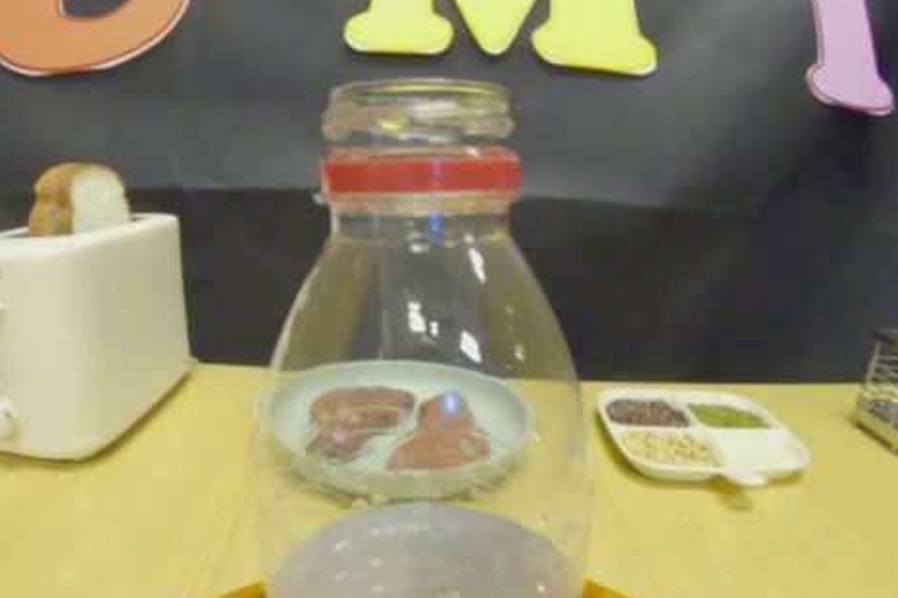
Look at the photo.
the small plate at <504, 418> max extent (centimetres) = 4.4
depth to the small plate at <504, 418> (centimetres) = 9.6
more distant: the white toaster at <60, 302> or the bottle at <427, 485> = white toaster
